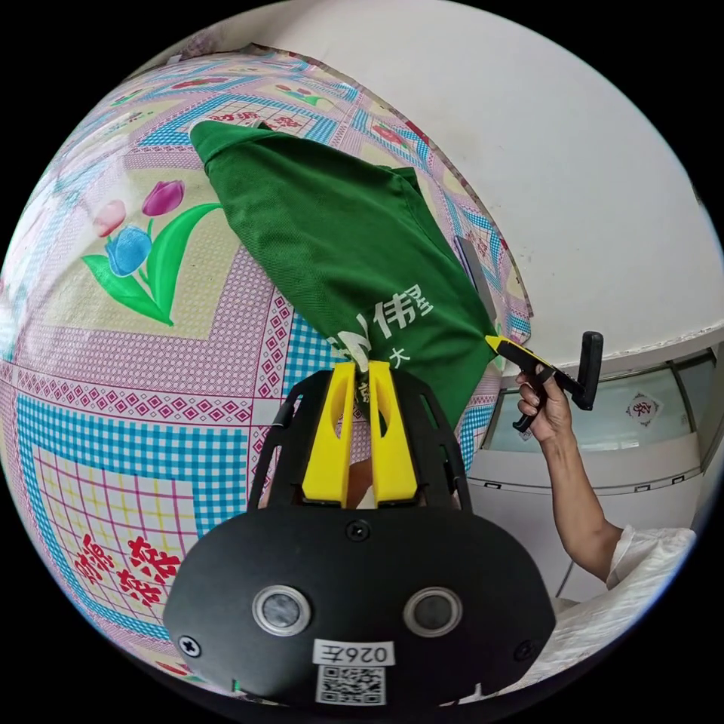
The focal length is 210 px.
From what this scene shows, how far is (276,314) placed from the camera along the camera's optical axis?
6.26 inches

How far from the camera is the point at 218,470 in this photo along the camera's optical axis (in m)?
0.118

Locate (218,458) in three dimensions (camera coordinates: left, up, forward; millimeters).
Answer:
(104, -63, 120)

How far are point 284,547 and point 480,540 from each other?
0.172ft

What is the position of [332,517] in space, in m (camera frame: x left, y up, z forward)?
(0.009, -0.041, 0.049)

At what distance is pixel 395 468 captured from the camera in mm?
70

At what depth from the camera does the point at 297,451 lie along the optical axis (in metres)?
0.074

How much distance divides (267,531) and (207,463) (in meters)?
0.112

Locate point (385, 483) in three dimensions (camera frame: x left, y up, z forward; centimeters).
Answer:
(-0.6, -3.9, 6.5)

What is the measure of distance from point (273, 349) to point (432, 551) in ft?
0.512

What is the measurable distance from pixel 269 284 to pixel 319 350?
0.228ft

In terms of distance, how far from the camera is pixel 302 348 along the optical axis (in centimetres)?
16.8

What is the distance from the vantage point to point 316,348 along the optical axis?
17.6 cm

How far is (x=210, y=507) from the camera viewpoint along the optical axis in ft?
0.355

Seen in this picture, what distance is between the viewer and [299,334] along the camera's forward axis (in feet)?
0.549

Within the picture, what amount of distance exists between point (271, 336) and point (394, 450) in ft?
0.422

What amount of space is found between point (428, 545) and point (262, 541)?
0.043 meters

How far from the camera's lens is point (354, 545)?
0.140 ft
